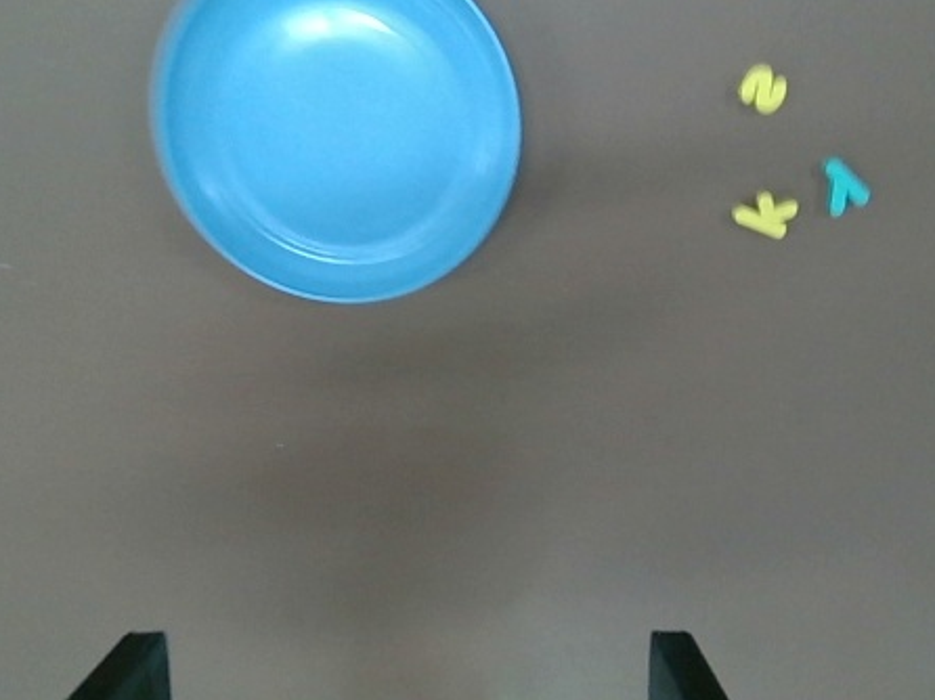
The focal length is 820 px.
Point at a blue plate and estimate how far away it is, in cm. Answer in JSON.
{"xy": [334, 101], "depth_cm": 45.1}
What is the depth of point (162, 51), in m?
0.448
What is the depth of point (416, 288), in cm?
47.6
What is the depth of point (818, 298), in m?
0.505
